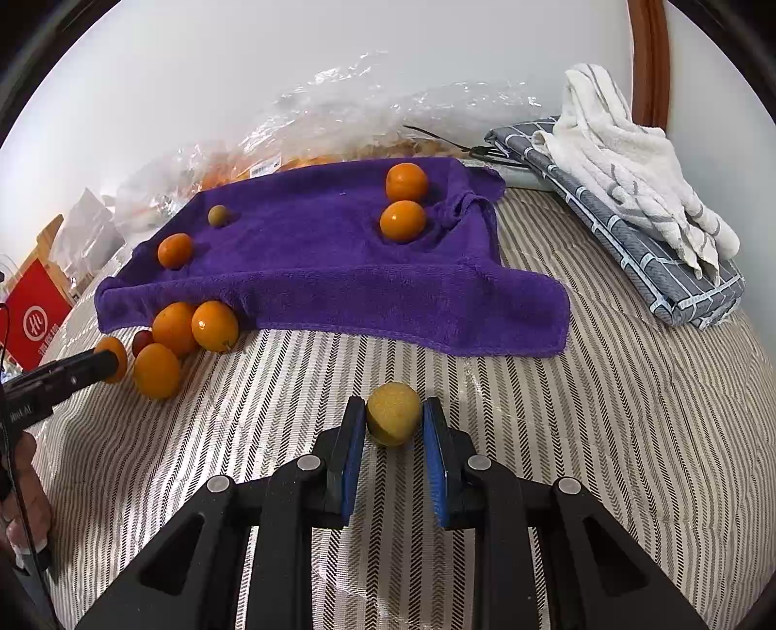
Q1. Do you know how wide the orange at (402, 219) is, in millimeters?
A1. 33 mm

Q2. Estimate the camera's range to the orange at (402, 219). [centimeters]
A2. Depth: 20.4 cm.

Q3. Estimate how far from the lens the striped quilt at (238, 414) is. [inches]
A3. It's 5.4 in away.

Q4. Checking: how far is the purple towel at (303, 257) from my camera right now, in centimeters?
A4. That's 22.1 cm.

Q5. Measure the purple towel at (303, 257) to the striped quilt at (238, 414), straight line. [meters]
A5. Straight line: 0.132 m.

